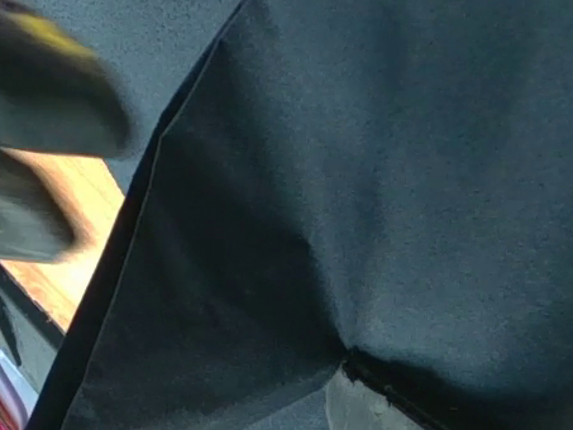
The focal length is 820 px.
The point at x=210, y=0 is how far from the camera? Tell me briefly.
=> Roughly 13.5 cm.
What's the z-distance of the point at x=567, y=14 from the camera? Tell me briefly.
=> 8.8 cm from the camera.
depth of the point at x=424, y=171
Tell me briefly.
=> Depth: 11.2 cm.
